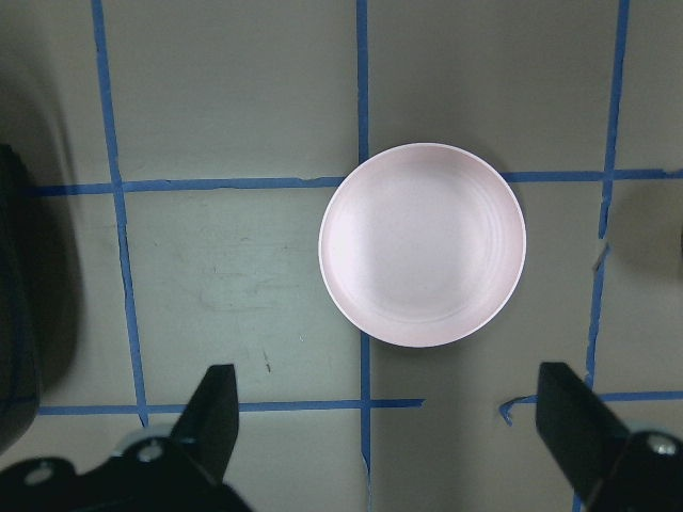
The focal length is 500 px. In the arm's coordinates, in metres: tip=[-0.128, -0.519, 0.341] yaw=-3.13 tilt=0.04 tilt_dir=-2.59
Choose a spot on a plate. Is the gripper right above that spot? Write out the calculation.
Plate: pixel (423, 239)
Going straight down, the gripper lands at: (359, 230)
Gap right in the image ≈ 0.062 m
Gap up in the image ≈ -0.011 m
Image right, in the arm's axes = (cos(yaw), sin(yaw)) = (cos(-3.13), sin(-3.13)) = (-1.000, -0.012)
Image up, in the arm's axes = (-sin(yaw), cos(yaw)) = (0.012, -1.000)
Move = gap right * image right + gap up * image up = 0.062 * (-1.000, -0.012) + (-0.011) * (0.012, -1.000) = (-0.062, 0.010) m
New position = tip + move = (-0.128, -0.519) + (-0.062, 0.010) = (-0.190, -0.509) m
Distance to move = sqrt((-0.062)^2 + 0.010^2) = 0.063 m
Lined up (within 0.02 m)? 0.063 >= 0.02, so no
